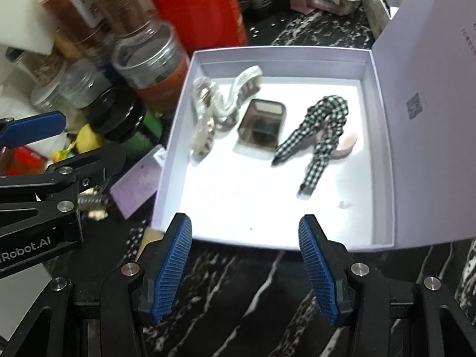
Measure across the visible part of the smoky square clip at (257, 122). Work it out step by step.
Actual size ≈ 4.4 cm
Opposite edges: (242, 118), (281, 130)
Size in the image = √((281 - 242)² + (130 - 118)²) = 41 px
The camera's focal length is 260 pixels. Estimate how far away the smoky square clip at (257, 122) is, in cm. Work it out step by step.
Distance from the camera = focal length × actual size / size in the image = 260 × 4.4 / 41 = 27.9 cm
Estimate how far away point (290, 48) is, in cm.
28.4
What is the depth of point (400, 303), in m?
0.060
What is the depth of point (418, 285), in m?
0.064
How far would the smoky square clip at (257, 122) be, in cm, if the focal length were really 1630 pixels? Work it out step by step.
Distance from the camera = focal length × actual size / size in the image = 1630 × 4.4 / 41 = 174.9 cm
